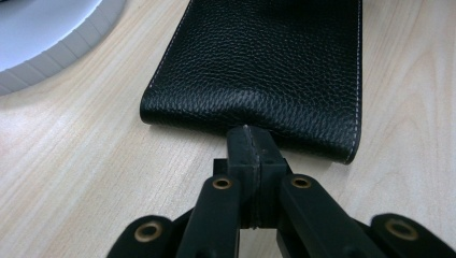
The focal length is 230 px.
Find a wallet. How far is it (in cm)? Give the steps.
Location: (258, 68)
Endpoints: (151, 79), (361, 81)
Size in the image = √((361 − 151)² + (81 − 79)²) = 210 px
Physical size ≈ 8.9 cm
Depth = focal length × physical size ÷ size in the image = 230 × 8.9 ÷ 210 = 9.7 cm
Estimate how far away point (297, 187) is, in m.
0.065
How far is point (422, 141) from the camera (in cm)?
11.1
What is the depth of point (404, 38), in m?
0.134
